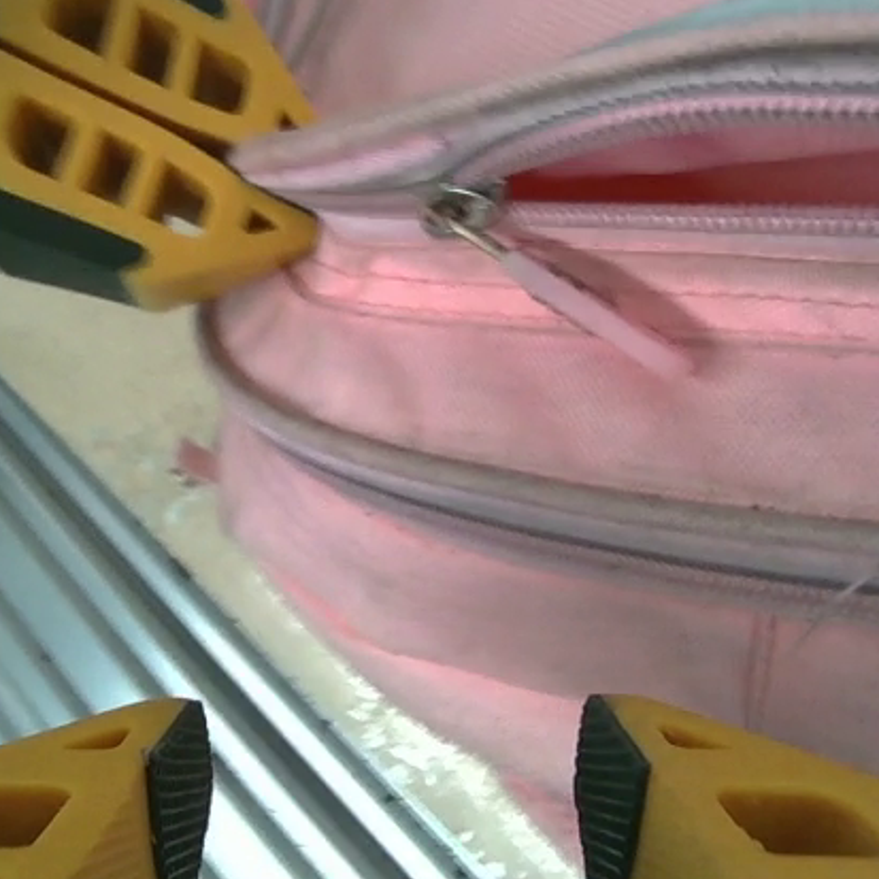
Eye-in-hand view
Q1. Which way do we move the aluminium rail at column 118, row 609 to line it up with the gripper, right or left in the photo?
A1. right

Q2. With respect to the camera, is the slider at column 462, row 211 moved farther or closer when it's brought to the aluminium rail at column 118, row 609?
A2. farther

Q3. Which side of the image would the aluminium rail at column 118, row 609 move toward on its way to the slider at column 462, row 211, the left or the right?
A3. right

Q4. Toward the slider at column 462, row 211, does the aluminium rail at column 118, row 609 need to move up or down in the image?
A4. up

